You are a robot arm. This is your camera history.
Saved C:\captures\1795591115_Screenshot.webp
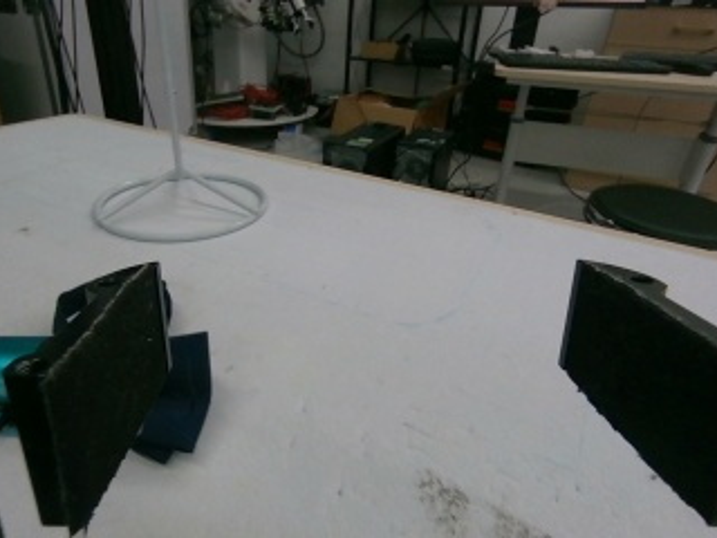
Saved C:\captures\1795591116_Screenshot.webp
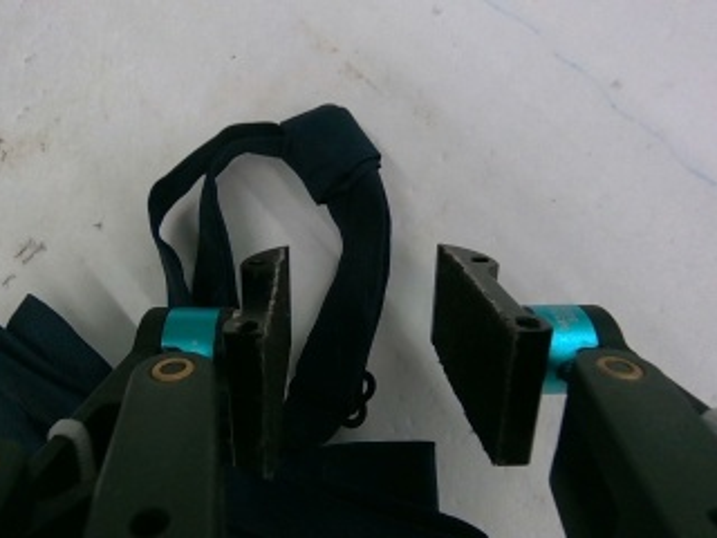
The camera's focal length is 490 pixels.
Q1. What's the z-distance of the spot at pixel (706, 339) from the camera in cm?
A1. approx. 11.6 cm

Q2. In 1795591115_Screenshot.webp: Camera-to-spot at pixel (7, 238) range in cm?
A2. approx. 31.7 cm

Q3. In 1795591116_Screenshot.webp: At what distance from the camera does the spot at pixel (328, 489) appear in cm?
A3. approx. 8.7 cm

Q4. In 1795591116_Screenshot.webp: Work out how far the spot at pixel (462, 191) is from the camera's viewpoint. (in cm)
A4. approx. 12.4 cm

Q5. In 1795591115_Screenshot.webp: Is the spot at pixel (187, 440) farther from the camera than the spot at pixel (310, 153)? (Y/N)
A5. N

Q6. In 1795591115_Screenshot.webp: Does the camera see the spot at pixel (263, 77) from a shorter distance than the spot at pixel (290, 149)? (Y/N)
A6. N

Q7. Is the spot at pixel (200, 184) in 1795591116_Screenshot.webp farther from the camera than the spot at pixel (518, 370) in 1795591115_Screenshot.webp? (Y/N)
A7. N

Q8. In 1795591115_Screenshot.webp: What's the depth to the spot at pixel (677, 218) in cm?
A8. approx. 104.6 cm

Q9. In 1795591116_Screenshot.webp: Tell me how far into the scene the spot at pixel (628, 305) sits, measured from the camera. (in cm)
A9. approx. 11.8 cm

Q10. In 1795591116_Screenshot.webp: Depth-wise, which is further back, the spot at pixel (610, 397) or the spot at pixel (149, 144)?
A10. the spot at pixel (149, 144)

